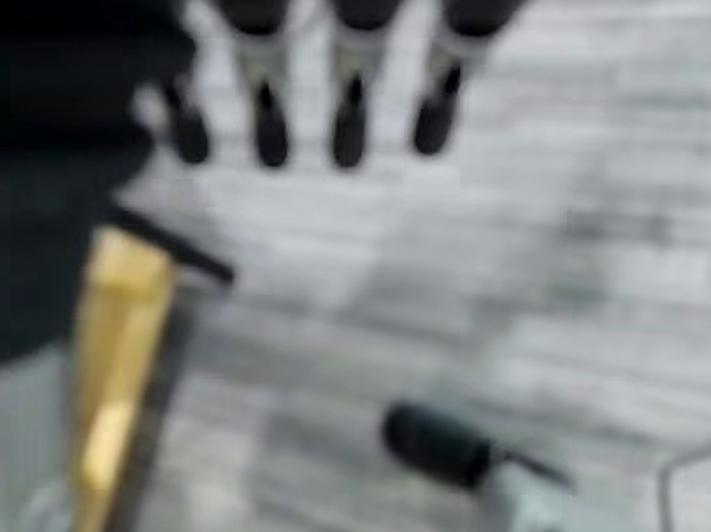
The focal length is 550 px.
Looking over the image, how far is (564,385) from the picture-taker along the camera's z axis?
0.605m

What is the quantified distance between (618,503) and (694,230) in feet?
0.959

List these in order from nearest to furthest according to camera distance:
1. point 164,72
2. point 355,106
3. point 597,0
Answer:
point 164,72 < point 355,106 < point 597,0

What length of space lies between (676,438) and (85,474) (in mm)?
613

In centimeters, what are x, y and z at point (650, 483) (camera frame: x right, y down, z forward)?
(28.7, 21.3, 56.4)

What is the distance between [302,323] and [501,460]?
278 mm

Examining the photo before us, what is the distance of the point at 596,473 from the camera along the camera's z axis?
578 millimetres

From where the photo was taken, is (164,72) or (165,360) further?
(165,360)

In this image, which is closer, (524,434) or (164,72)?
(164,72)

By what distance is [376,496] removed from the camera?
622 mm

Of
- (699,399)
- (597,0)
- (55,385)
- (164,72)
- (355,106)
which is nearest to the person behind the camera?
(164,72)

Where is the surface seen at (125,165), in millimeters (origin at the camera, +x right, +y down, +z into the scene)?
(-34, -15, 79)

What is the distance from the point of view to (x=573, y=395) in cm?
60.1

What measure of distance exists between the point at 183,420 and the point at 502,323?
0.419 meters

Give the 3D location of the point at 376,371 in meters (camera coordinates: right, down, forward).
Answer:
(0.024, 0.125, 0.658)

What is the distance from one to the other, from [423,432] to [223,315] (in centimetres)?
30.3

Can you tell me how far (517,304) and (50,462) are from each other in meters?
0.572

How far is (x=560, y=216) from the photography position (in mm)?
651

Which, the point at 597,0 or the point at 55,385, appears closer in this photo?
the point at 55,385

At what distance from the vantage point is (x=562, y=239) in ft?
2.112

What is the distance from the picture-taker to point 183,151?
0.172m

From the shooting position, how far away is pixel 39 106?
66mm

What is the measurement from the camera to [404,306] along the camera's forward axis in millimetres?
670
